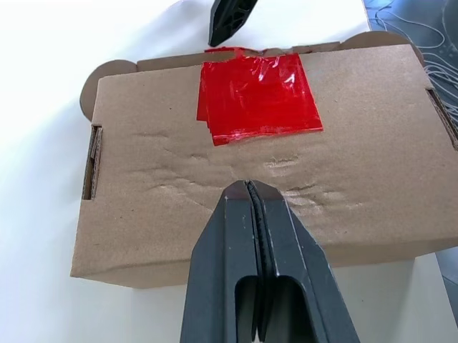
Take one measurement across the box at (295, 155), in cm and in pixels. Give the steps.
Real size ≈ 14.7 cm
Opposite edges: (95, 178), (450, 139)
Apparent size = sqrt((450 - 95)^2 + (178 - 139)^2) = 357 px
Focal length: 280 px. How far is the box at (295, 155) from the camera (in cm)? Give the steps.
Distance = focal length * real size / apparent size = 280 * 14.7 / 357 = 11.5 cm
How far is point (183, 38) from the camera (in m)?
0.246
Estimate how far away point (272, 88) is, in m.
0.130
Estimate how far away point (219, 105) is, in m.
0.127
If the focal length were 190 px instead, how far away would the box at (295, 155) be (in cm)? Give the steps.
Distance = focal length * real size / apparent size = 190 * 14.7 / 357 = 7.8 cm
